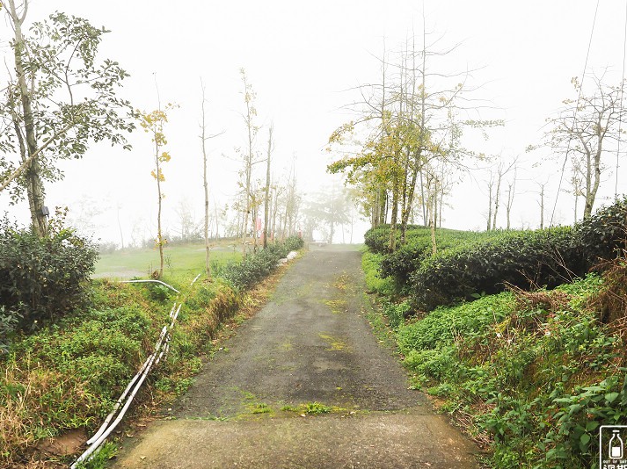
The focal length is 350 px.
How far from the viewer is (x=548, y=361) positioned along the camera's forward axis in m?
3.99

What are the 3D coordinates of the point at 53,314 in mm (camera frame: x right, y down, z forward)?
(-4477, 1385, 5866)

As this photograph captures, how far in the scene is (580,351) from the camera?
362 centimetres

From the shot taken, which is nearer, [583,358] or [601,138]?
[583,358]

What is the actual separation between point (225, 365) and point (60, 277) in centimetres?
333

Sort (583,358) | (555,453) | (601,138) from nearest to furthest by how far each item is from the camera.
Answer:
(555,453) → (583,358) → (601,138)

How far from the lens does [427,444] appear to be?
13.1 ft

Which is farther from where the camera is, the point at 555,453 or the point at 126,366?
the point at 126,366

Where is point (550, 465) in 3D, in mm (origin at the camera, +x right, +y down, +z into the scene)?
(2052, 2007, 3058)

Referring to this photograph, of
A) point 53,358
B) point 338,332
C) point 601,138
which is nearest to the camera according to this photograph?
point 53,358

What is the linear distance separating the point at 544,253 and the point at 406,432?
4.67 m

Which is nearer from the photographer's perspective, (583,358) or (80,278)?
(583,358)

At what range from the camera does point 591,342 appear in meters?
3.69

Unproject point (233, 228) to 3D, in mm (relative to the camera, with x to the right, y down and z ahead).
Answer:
(-8928, -622, 38592)

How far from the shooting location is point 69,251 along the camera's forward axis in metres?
6.52

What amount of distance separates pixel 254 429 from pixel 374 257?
1285 cm

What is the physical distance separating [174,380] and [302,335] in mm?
3178

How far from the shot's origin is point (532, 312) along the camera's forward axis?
4965 millimetres

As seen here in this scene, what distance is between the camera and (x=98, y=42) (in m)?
6.38

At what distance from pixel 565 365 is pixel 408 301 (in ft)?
17.7

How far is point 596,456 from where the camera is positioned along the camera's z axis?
2754 millimetres

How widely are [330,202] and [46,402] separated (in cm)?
4565

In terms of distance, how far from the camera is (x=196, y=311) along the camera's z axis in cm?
821
